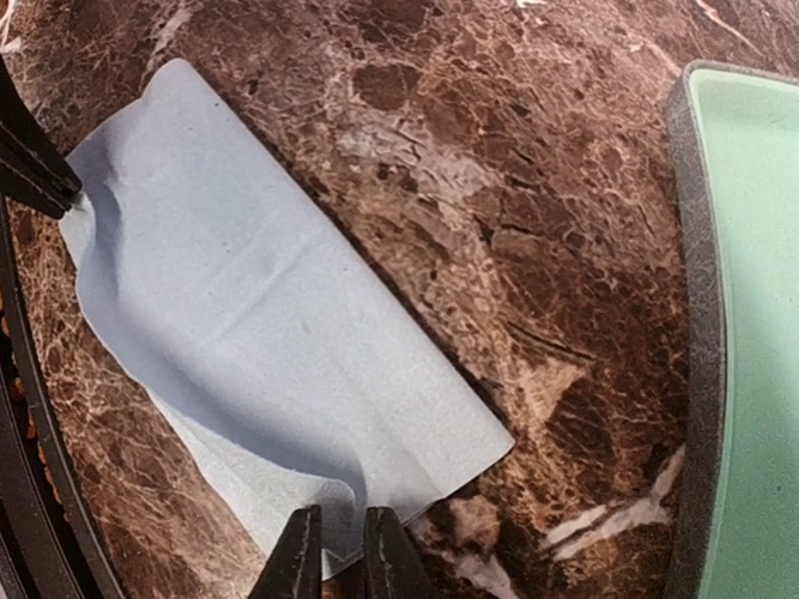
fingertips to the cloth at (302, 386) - 1.3 inches.
